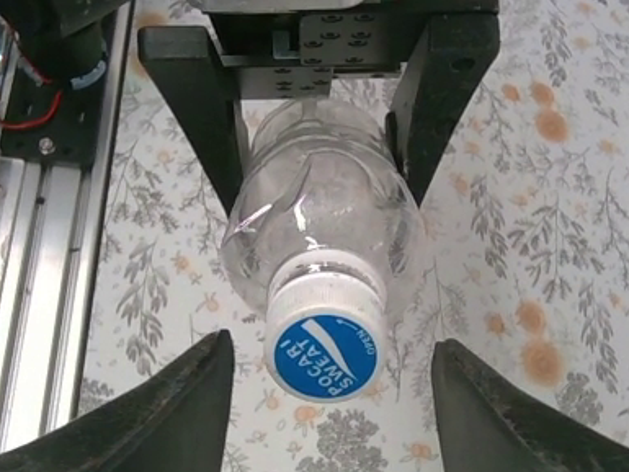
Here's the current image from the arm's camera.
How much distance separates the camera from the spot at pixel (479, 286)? Roughly 57.3 centimeters from the viewpoint.
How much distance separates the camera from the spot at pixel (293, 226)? Roughly 18.2 centimeters from the viewpoint.
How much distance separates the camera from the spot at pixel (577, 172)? Roughly 65.8 centimeters from the viewpoint.
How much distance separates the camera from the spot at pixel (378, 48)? Roughly 21.8 centimeters from the viewpoint.
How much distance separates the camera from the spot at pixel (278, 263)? Roughly 18.2 centimeters from the viewpoint.
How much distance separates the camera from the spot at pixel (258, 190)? Roughly 20.4 centimeters from the viewpoint.
